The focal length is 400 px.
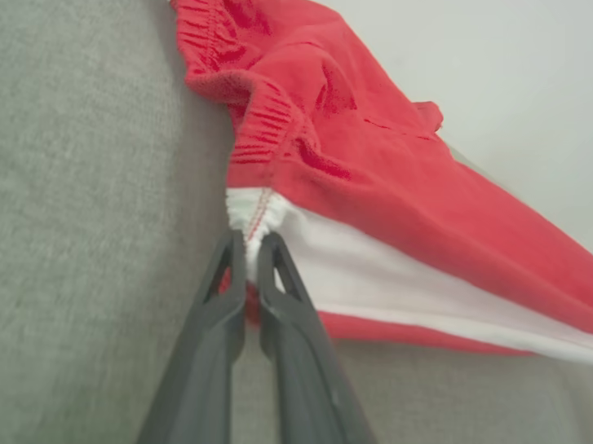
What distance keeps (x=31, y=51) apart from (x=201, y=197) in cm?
7.3

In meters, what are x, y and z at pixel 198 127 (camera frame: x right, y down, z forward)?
(-0.040, -0.039, 0.156)

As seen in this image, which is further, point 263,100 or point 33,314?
point 263,100

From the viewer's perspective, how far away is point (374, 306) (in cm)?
15.2

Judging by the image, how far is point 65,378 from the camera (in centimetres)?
8.1

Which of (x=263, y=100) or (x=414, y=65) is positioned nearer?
(x=263, y=100)

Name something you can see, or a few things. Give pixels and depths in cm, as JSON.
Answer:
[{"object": "pale wall", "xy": [488, 43], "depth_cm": 59.5}]

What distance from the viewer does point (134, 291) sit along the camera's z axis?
10.2cm

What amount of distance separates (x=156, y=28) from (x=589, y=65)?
2.377ft

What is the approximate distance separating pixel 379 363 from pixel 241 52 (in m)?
0.152

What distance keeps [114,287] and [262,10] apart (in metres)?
0.160

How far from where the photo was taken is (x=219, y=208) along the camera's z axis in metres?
0.140

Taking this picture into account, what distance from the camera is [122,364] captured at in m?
0.091

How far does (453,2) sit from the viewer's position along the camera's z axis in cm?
53.7

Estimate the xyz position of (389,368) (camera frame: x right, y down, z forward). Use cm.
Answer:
(3.8, 6.0, 16.6)

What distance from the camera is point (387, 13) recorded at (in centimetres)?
52.9

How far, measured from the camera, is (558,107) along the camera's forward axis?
0.719m

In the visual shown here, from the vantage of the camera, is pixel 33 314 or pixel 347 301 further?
pixel 347 301
